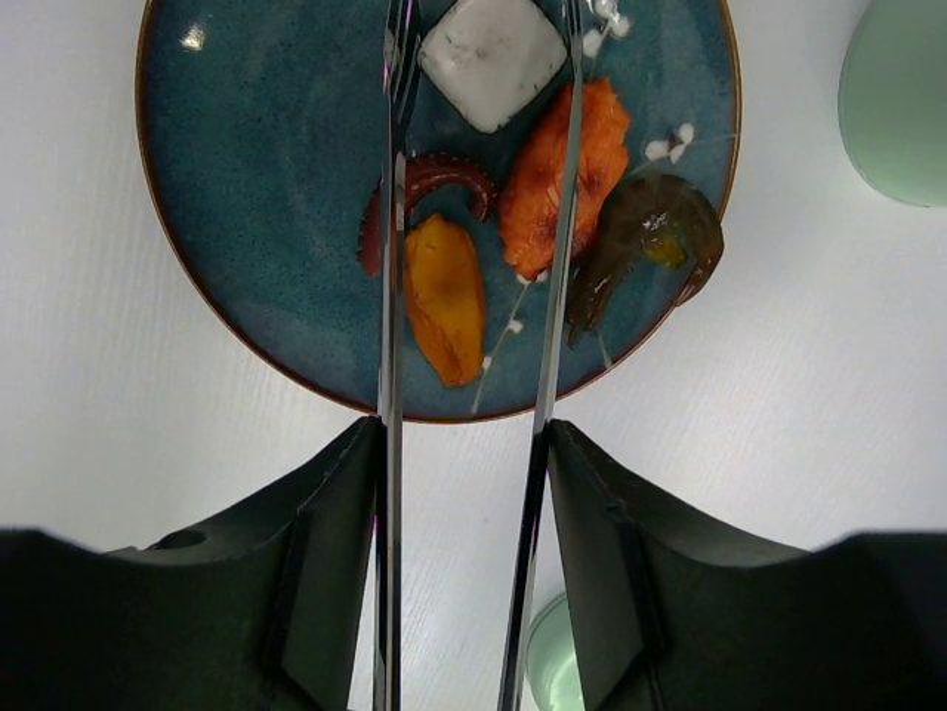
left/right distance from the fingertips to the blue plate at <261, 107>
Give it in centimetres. Left: 7.8 centimetres.
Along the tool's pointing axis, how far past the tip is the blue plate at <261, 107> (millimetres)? 126 millimetres.
